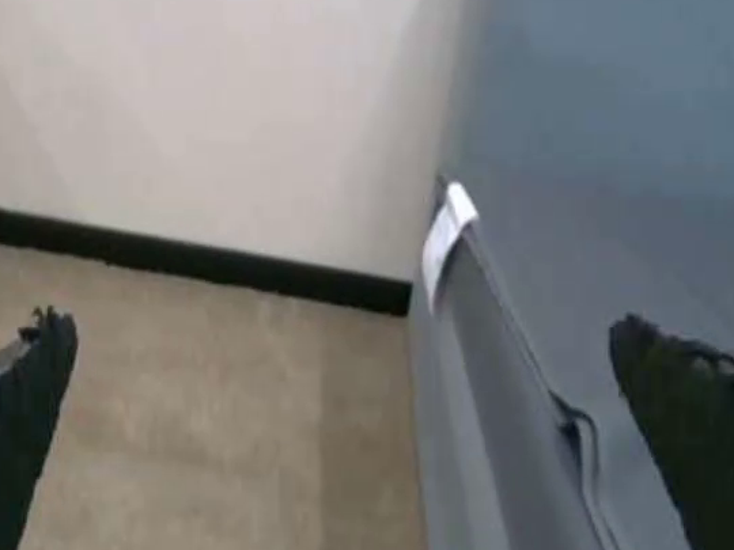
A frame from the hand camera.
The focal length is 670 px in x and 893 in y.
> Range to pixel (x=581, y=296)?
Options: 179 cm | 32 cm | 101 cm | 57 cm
57 cm
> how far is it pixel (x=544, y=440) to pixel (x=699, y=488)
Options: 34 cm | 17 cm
34 cm
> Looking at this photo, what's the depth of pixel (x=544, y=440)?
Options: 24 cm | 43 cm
43 cm
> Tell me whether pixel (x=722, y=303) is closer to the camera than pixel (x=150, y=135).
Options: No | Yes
Yes
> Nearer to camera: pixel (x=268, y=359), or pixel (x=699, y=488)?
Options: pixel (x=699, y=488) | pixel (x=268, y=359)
pixel (x=699, y=488)
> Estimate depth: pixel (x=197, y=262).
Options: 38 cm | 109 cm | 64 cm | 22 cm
109 cm
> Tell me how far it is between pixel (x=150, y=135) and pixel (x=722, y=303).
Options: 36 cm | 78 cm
78 cm
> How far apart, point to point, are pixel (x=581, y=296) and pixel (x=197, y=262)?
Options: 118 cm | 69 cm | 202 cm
69 cm
